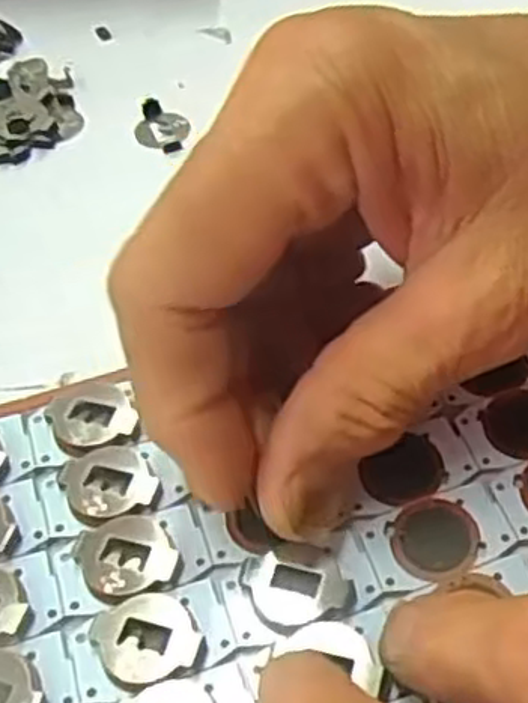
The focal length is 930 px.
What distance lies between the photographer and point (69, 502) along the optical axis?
0.667 ft

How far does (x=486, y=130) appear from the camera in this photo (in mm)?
155

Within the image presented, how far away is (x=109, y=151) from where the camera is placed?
0.284 m

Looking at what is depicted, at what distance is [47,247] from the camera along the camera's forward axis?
26.4 centimetres

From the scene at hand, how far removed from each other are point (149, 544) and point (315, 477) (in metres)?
0.039

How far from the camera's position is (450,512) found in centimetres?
19.5

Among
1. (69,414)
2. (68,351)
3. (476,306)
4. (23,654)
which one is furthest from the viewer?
(68,351)

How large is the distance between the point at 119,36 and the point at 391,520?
0.203 metres

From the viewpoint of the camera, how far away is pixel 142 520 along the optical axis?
198 millimetres

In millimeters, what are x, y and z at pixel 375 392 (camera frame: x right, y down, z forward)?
(21, 8, 173)

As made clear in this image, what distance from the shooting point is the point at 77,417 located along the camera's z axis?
215mm

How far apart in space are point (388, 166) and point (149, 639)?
10.0 cm

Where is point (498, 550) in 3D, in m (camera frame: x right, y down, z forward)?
(0.048, 0.041, 0.189)

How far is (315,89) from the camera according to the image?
14.9 cm

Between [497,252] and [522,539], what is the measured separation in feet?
0.212

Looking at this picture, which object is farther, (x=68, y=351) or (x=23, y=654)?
(x=68, y=351)

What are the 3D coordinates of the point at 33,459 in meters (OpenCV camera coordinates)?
(-0.051, 0.024, 0.214)

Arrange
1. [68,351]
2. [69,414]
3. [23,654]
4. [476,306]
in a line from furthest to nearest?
[68,351]
[69,414]
[23,654]
[476,306]

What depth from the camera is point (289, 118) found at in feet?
0.493

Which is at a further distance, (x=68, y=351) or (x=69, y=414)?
(x=68, y=351)

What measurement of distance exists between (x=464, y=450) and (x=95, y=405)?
0.084m
